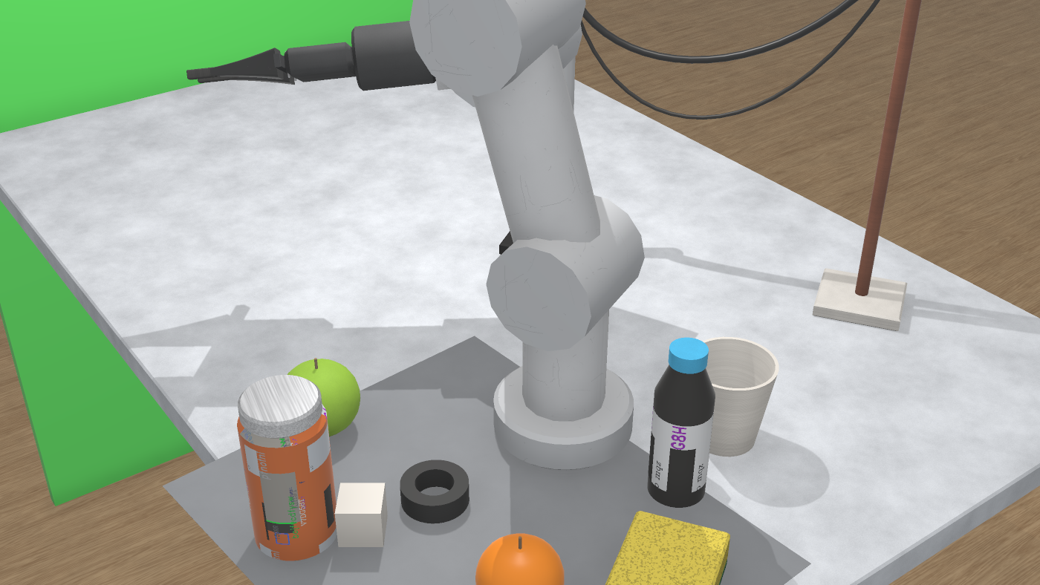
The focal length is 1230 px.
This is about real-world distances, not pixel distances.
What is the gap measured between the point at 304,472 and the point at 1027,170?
2.431 metres

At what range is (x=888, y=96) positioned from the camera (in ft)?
10.626

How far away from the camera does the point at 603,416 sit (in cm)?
104.1

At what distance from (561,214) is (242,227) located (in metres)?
0.565

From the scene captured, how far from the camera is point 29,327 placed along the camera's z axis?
1742mm

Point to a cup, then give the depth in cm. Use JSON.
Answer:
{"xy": [738, 404], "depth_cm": 100.9}

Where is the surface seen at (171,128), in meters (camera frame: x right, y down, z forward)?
(-0.457, -0.215, 1.607)

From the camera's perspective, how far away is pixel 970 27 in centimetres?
367.3

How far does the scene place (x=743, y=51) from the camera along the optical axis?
115.5cm

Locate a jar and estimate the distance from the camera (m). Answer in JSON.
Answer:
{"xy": [287, 467], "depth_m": 0.889}

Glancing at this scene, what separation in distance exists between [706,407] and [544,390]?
0.478 ft

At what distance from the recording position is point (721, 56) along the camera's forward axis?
116.4cm

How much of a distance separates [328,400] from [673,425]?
0.959 feet

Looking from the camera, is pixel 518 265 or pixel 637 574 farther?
pixel 518 265

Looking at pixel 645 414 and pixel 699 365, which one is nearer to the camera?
pixel 699 365

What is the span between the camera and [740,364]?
3.503 ft

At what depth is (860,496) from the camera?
1.009 m

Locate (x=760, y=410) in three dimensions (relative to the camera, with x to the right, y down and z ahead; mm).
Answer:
(201, 99, 1026)

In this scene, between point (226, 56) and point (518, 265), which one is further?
point (226, 56)
